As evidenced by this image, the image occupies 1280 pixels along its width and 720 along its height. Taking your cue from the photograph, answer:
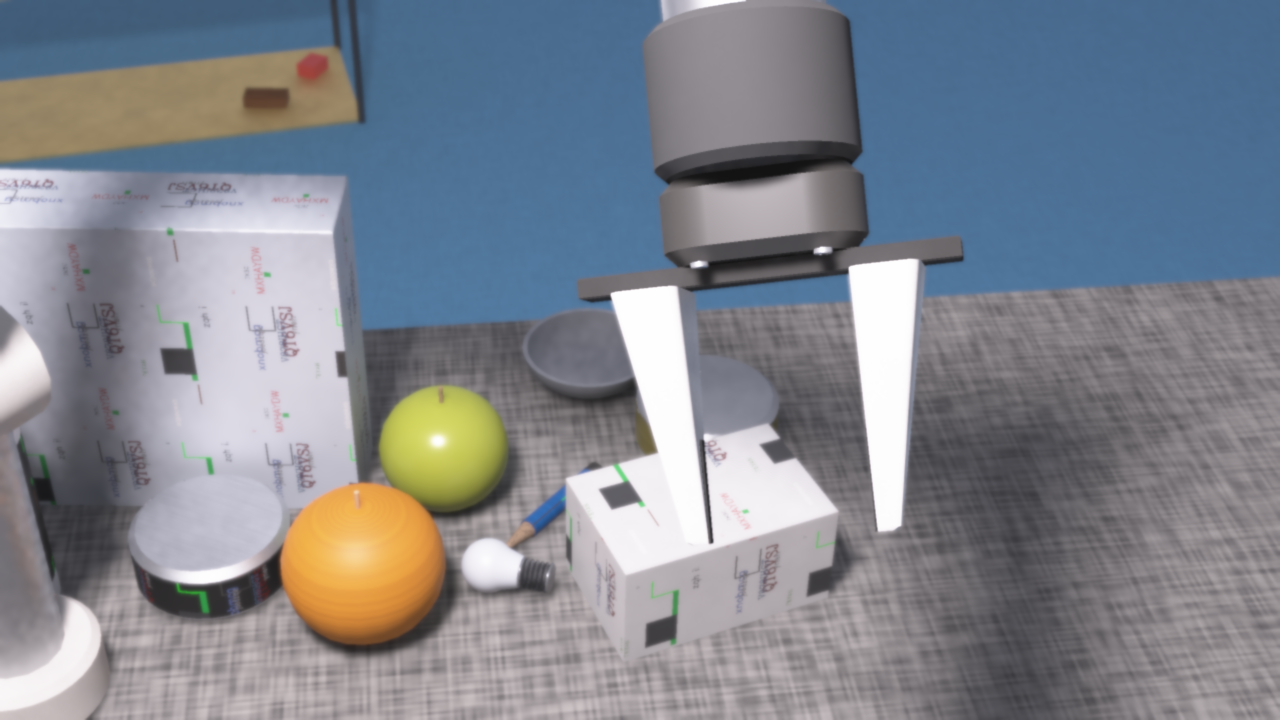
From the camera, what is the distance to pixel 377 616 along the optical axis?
83.2cm

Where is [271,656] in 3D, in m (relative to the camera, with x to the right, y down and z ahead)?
(-0.190, 0.153, 0.864)

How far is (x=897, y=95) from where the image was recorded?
280.5 cm

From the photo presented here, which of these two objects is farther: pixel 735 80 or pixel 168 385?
pixel 168 385

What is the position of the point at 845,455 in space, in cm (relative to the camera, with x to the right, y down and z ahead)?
(12.3, 5.7, 100.4)

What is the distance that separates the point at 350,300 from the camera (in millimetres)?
903

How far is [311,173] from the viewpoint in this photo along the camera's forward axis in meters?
2.556

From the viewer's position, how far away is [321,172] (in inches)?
100.75

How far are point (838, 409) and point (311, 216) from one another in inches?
14.21

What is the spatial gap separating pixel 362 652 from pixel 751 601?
20.5 centimetres

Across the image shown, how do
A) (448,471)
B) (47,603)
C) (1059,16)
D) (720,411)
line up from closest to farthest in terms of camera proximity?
(47,603) → (448,471) → (720,411) → (1059,16)

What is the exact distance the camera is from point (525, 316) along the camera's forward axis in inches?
89.30

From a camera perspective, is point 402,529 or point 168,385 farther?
point 168,385

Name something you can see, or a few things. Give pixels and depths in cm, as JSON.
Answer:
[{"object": "can", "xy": [210, 546], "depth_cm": 87.8}, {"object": "box", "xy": [699, 583], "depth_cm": 85.5}]

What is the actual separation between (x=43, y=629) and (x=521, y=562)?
0.791ft

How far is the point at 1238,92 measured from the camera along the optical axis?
2.844m

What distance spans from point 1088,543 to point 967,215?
160.7 centimetres

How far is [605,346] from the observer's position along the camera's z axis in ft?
3.533
